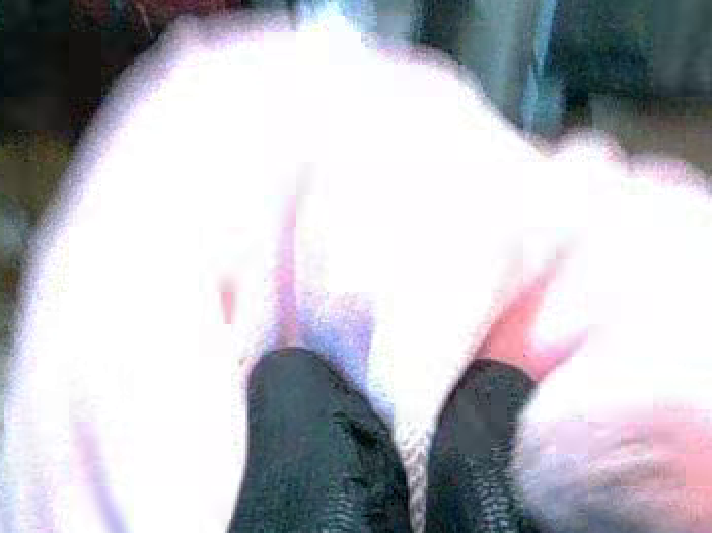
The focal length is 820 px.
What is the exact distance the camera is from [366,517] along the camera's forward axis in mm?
62

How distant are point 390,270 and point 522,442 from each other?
3.2cm

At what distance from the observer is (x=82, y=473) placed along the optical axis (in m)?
0.106

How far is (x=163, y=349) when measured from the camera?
10.5 centimetres

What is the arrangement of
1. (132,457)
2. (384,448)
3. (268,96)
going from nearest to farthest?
(384,448) → (132,457) → (268,96)

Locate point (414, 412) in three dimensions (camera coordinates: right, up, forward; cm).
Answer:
(0.6, -1.4, 7.9)

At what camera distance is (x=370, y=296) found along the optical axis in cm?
9.4

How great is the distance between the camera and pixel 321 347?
9.4cm

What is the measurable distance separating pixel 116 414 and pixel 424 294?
4.3 centimetres

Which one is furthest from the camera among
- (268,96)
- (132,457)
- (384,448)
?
(268,96)

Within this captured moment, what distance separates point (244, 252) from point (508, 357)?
39 millimetres

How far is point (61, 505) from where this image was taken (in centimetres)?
10.8

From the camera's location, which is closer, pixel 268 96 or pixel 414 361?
pixel 414 361

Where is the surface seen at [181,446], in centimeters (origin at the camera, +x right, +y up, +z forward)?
(-2.1, -2.2, 9.6)

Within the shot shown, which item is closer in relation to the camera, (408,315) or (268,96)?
(408,315)

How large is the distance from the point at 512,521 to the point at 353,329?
3.6 centimetres

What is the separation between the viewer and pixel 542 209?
104mm

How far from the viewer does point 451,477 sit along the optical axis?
67mm

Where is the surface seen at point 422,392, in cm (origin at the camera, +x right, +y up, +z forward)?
(0.7, -1.3, 8.1)

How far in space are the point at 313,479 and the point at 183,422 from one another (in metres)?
0.035

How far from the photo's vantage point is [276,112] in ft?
0.402
